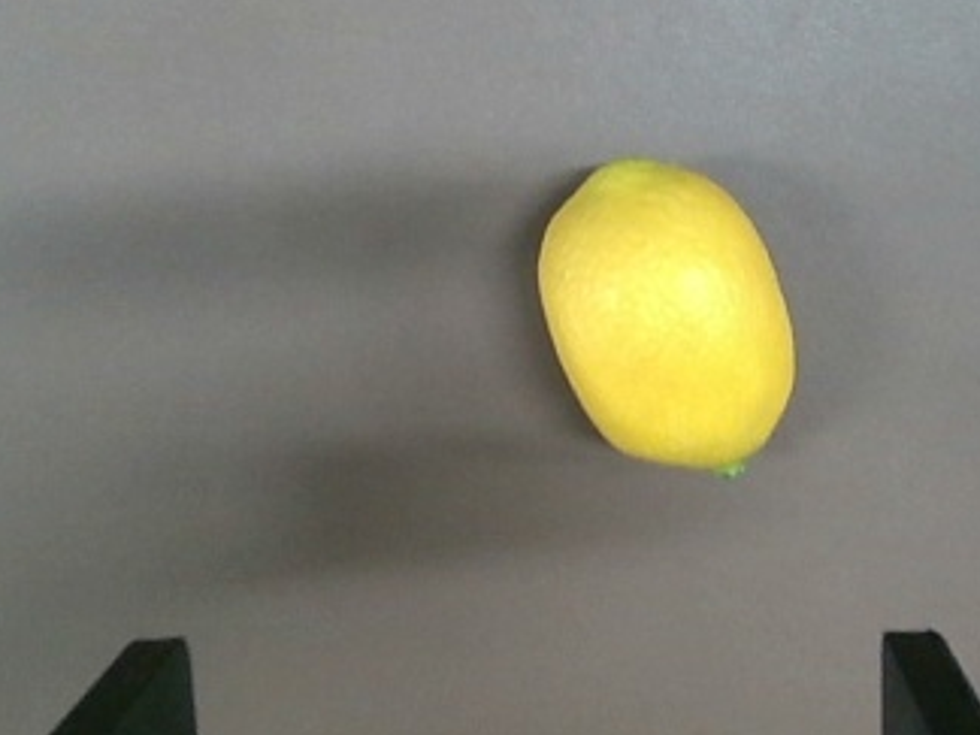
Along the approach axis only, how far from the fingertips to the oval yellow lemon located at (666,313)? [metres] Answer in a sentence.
Depth-wise, along the approach, the oval yellow lemon located at (666,313) lies in front of the fingers by 0.123 m.
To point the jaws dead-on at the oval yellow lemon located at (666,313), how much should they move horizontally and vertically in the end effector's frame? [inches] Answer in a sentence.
Move the gripper 0.9 in to the right and 1.0 in up.
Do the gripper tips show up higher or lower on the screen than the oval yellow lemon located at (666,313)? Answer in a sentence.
The gripper tips are lower in the photo.
